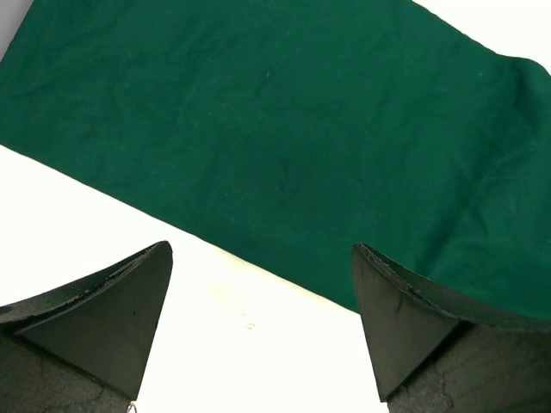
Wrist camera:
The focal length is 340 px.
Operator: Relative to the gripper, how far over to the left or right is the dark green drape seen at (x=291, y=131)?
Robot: right 1.9 centimeters
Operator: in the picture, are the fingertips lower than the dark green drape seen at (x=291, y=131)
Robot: yes
